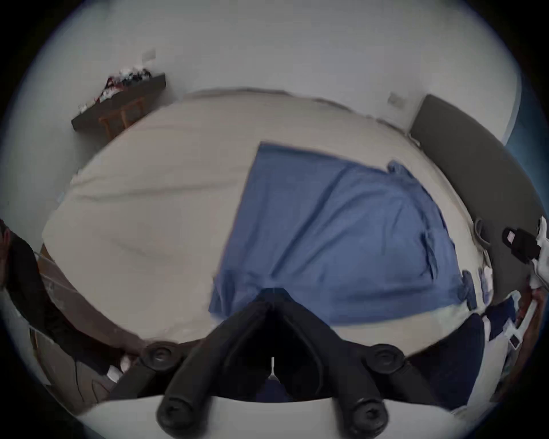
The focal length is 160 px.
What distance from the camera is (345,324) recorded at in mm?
187

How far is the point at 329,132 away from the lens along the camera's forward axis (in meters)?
0.558

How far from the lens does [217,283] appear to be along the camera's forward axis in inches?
8.11

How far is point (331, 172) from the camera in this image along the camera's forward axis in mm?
387

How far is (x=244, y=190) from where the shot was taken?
31.3 cm

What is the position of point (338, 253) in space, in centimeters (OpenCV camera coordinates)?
(10.6, 5.4, 25.2)

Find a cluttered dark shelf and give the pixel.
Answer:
(119, 101)

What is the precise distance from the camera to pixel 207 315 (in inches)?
7.00

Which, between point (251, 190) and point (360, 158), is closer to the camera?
point (251, 190)

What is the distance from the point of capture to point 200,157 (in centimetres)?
37.2

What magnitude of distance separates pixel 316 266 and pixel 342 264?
0.046 metres

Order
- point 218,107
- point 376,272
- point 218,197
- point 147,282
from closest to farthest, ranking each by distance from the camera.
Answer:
point 147,282
point 376,272
point 218,197
point 218,107

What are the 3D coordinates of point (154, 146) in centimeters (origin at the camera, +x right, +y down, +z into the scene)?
(-39.9, -24.5, 40.6)

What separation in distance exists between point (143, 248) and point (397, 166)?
2.572 feet

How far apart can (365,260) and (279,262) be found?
0.496 ft

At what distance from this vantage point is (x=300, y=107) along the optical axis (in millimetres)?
736

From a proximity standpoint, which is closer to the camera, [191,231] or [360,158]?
[191,231]

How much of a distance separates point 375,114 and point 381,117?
64 millimetres
